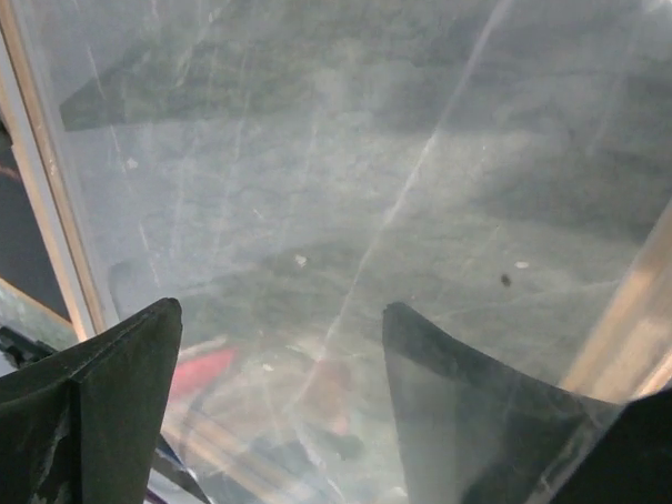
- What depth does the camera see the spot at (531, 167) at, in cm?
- About 15.4 centimeters from the camera.
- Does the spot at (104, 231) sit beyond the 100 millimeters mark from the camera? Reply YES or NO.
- YES.
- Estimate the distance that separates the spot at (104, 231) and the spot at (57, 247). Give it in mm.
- About 44 millimeters.
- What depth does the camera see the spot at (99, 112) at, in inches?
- 9.8 inches, roughly.
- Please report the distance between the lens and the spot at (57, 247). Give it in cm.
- Its depth is about 32.2 centimeters.
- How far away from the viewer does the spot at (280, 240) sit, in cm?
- Roughly 22.8 centimeters from the viewpoint.
